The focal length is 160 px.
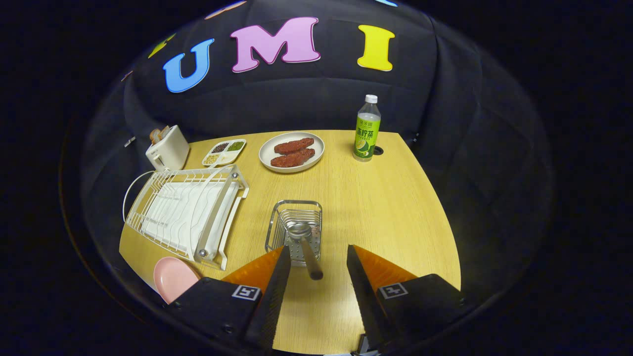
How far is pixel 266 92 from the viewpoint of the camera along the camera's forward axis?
0.53 meters

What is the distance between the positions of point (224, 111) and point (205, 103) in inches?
4.79

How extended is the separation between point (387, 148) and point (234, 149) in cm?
53.7

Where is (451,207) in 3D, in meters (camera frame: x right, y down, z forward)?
(0.655, 0.131, 0.607)

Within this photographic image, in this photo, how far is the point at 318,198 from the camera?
368 mm

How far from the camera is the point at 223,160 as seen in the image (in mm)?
467

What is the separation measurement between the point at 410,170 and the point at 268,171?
410 millimetres

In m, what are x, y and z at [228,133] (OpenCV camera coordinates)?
(-0.440, -0.280, 0.647)

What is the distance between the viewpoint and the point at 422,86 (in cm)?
51.2

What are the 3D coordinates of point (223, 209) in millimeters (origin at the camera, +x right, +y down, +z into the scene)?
(-231, 69, 331)

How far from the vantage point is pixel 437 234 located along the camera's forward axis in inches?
10.82

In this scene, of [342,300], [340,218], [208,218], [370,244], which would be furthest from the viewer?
[340,218]

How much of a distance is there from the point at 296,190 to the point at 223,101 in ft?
1.91

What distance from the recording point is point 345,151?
496 millimetres

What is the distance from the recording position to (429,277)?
0.206 feet

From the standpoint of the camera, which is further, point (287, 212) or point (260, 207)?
point (260, 207)

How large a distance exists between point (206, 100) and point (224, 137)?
0.791ft

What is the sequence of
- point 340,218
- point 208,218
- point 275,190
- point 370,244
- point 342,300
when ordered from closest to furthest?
point 342,300
point 208,218
point 370,244
point 340,218
point 275,190

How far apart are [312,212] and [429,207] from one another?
0.947ft

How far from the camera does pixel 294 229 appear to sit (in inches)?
10.86

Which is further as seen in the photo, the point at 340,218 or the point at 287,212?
the point at 340,218

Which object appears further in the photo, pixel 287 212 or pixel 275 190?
pixel 275 190

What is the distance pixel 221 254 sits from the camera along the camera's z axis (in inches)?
10.01
